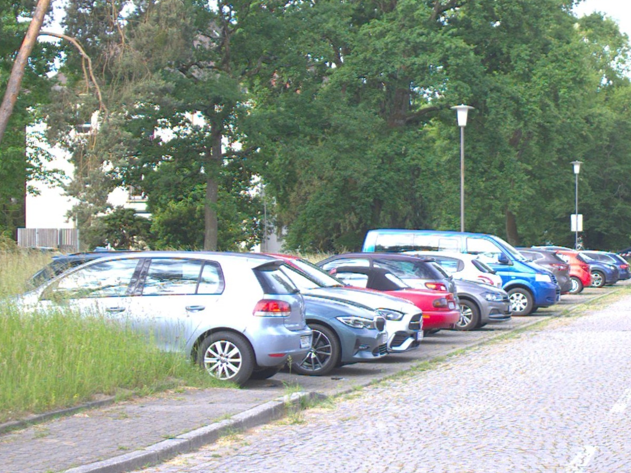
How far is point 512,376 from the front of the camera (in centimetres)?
2208

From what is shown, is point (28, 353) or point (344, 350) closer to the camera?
point (28, 353)

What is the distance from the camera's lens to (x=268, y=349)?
19.6m

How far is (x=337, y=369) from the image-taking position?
72.6ft

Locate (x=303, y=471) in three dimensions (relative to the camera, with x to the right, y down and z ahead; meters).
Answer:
(-0.09, 1.66, 13.01)

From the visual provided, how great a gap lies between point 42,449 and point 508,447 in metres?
3.61

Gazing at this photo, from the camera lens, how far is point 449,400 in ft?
61.6

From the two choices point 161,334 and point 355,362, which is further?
point 355,362

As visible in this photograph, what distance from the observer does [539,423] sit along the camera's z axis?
16132 mm

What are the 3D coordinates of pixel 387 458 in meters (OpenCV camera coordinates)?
(0.54, 1.65, 13.61)

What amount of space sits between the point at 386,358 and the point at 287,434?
21.9 feet

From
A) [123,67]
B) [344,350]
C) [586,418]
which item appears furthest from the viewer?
[123,67]

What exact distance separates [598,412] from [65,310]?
508 cm

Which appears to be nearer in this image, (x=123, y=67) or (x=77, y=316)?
(x=77, y=316)

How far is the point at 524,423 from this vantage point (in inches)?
635

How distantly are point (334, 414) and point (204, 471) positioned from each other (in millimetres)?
4572

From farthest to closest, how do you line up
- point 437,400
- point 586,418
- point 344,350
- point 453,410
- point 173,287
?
1. point 344,350
2. point 173,287
3. point 437,400
4. point 453,410
5. point 586,418

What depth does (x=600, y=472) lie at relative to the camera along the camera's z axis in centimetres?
1255

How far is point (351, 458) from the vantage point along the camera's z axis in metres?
13.7

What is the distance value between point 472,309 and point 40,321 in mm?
16837

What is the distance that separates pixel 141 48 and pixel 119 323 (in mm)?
53821

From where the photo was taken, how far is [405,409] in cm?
1769

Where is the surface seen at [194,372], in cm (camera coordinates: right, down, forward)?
(-124, 138, 1864)
